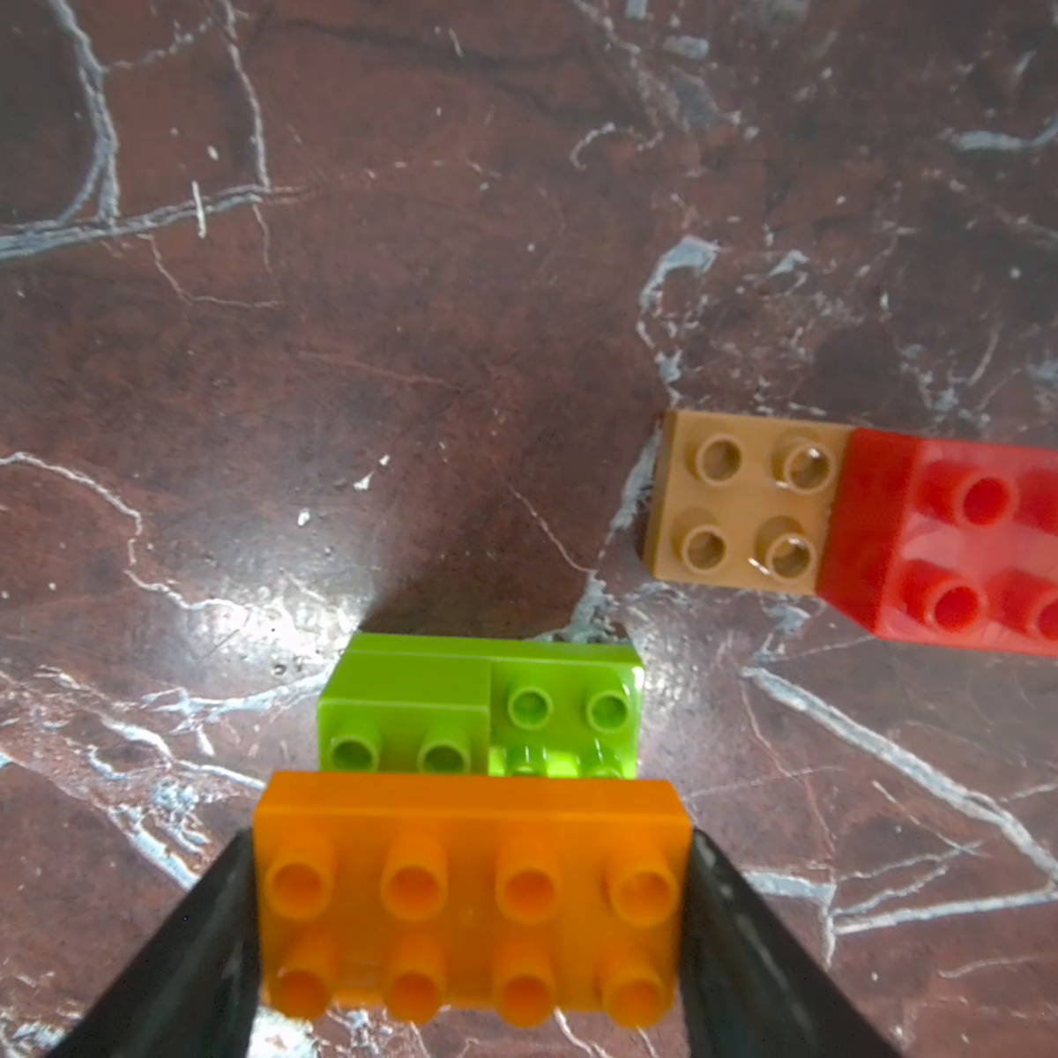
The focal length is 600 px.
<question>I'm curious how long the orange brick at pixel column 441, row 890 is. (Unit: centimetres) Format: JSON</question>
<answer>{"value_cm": 5.8}</answer>
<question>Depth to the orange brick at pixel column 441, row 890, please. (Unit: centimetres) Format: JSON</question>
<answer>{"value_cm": 8.0}</answer>
